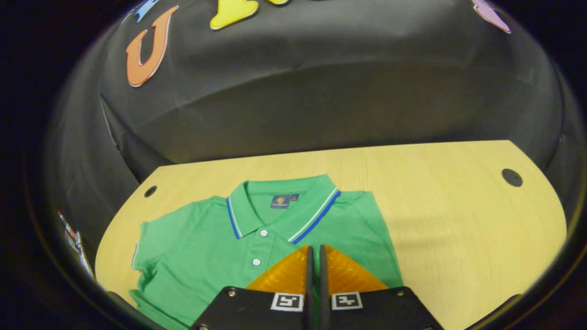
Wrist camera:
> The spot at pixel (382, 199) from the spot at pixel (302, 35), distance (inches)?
12.4 inches
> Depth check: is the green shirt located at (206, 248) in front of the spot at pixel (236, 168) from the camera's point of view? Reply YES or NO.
YES
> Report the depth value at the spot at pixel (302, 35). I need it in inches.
8.8 inches
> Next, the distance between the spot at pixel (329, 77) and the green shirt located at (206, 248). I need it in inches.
13.8 inches
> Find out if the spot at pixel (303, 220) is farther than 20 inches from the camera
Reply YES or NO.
NO
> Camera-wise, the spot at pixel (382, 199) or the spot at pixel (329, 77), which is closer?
the spot at pixel (382, 199)
